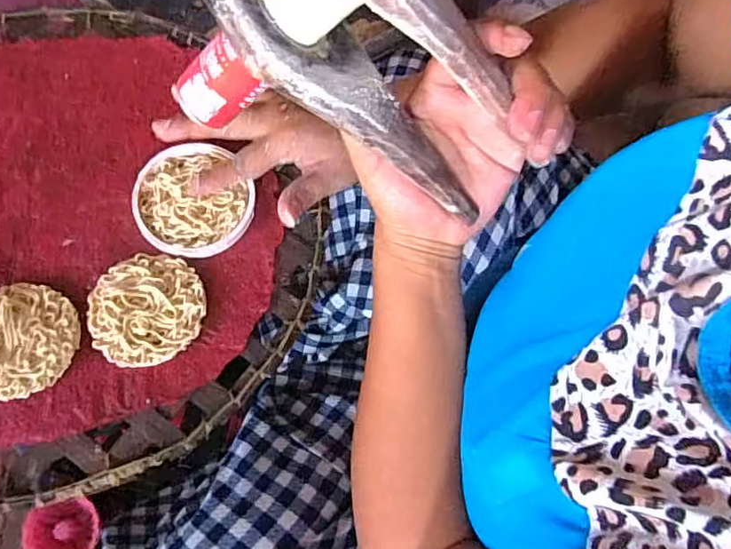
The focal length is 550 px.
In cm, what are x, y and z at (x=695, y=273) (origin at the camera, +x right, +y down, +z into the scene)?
(13.2, 0.0, 24.9)

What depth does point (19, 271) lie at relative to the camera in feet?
1.167

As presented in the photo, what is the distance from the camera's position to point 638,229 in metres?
0.284

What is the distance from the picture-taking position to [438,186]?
11.73 inches

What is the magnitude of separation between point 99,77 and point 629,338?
40.8 cm

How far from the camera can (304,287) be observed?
15.23 inches

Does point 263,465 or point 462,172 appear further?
point 263,465

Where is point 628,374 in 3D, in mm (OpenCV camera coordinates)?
(104, 40, 240)

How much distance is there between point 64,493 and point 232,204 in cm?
21.5

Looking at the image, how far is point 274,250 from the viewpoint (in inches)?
15.34

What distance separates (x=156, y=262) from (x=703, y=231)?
306 millimetres

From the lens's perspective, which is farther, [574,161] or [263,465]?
[574,161]

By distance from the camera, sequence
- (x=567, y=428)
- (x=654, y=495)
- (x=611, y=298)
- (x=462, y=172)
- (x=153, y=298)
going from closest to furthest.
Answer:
1. (x=654, y=495)
2. (x=567, y=428)
3. (x=611, y=298)
4. (x=462, y=172)
5. (x=153, y=298)

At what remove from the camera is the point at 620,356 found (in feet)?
0.796

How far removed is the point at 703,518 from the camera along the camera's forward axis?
180mm

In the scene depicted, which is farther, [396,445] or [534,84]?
[396,445]

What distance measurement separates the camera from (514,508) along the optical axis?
9.94 inches

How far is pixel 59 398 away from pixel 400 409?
21.1 cm

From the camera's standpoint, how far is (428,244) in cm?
32.3

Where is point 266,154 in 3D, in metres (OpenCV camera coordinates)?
(-0.068, -0.081, 0.369)

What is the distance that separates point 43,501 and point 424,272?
259 millimetres

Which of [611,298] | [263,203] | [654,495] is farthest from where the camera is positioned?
[263,203]
